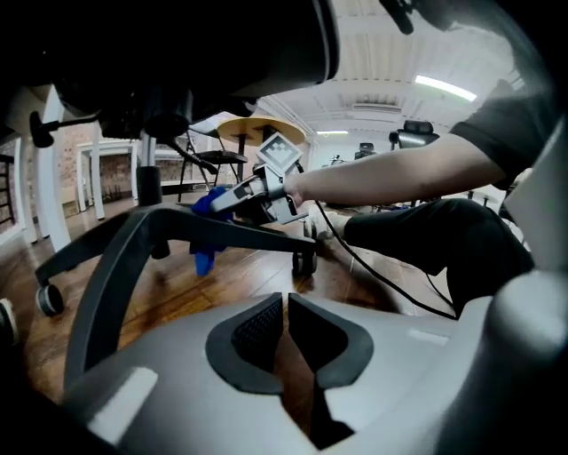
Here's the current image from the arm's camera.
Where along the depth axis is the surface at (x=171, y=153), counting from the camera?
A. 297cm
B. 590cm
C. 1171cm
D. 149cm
D
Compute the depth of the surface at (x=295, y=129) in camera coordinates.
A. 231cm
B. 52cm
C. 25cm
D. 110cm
D
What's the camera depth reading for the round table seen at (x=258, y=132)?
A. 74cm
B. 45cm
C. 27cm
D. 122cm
D
